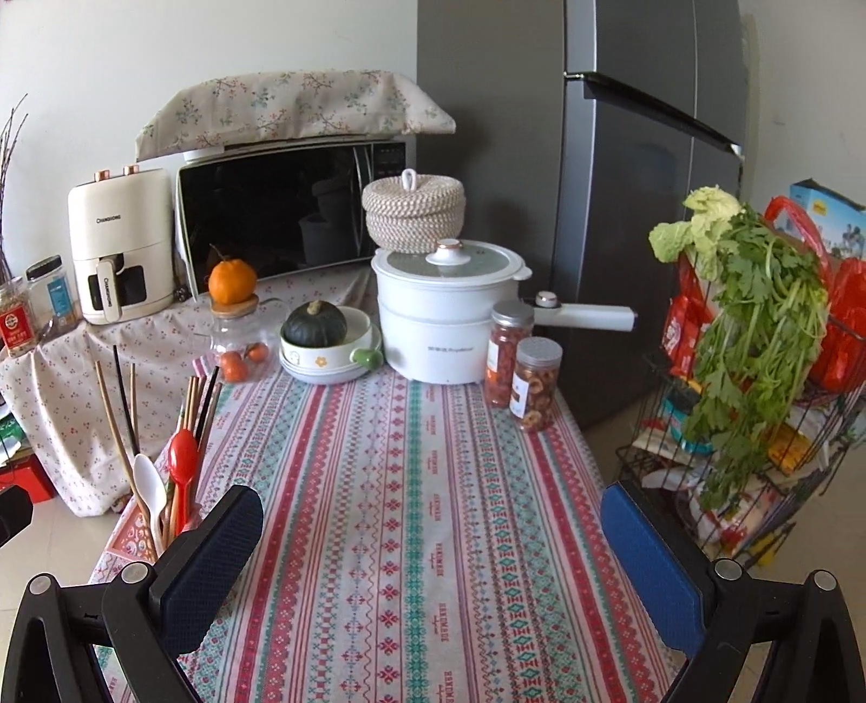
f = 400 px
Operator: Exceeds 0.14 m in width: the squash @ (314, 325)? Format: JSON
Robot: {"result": false}
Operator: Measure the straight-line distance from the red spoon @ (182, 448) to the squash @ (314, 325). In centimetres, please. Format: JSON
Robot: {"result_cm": 36.2}
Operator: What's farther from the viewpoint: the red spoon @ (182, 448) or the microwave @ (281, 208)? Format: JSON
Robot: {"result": "microwave"}
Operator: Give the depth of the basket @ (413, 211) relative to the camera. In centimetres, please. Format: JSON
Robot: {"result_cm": 56.9}
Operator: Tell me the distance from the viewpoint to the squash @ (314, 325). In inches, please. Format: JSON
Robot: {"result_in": 23.7}
